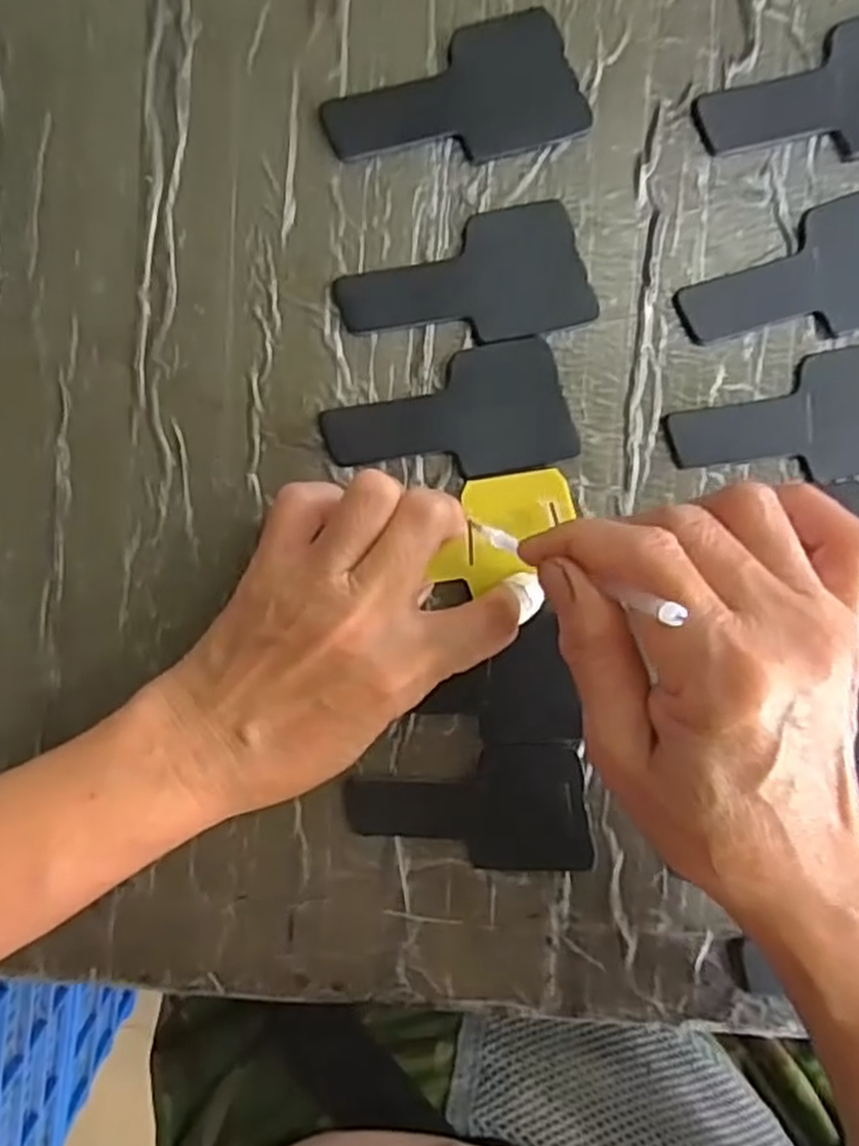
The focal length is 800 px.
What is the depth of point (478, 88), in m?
0.28
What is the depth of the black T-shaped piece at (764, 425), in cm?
29.1
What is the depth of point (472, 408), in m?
0.29
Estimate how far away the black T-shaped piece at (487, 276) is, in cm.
29.2
